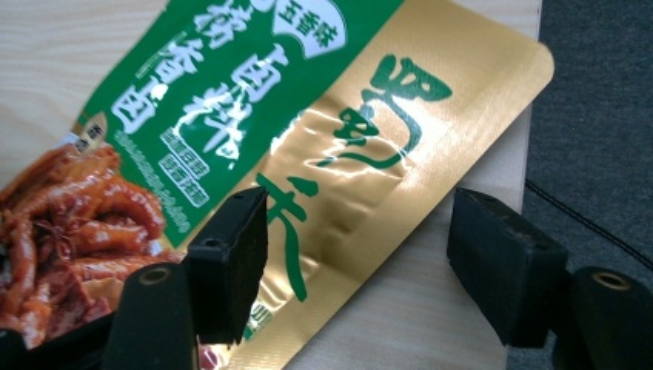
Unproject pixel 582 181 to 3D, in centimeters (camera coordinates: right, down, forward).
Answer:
(55.7, -0.9, 72.0)

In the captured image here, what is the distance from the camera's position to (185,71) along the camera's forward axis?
15.0 cm

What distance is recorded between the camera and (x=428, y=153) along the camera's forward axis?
0.371 ft

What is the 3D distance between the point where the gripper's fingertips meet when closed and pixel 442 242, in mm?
33

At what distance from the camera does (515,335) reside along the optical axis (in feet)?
0.22

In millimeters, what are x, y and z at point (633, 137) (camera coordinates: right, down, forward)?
(658, -101, 712)

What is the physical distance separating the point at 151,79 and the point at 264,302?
0.371 ft

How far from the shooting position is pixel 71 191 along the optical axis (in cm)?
14.7

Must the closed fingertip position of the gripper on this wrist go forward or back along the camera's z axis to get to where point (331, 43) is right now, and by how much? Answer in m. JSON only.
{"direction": "forward", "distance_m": 0.022}

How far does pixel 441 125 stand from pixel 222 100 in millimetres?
88

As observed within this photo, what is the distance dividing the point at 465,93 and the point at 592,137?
82.5cm

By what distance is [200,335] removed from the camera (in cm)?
7.1

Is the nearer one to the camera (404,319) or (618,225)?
(404,319)

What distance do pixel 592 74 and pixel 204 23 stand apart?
91.8 cm

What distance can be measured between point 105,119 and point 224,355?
0.388 feet

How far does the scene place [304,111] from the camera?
13.0cm

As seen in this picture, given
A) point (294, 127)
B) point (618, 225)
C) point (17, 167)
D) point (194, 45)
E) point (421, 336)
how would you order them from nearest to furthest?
point (421, 336) → point (294, 127) → point (194, 45) → point (17, 167) → point (618, 225)

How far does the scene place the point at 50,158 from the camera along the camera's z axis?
0.16m

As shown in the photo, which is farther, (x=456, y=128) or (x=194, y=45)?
(x=194, y=45)

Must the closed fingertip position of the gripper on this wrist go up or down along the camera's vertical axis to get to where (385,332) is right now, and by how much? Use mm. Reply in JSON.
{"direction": "down", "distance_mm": 41}

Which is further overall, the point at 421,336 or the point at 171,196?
the point at 171,196

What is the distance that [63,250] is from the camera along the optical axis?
0.14m

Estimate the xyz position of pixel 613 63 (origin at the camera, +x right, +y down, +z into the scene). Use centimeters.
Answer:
(65.2, -27.5, 75.4)

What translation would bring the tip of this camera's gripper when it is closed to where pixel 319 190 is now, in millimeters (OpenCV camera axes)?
(-11, -5, 9)

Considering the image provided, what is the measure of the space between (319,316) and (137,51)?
152mm

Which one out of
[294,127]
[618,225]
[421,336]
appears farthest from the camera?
[618,225]

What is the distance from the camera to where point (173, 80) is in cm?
15.0
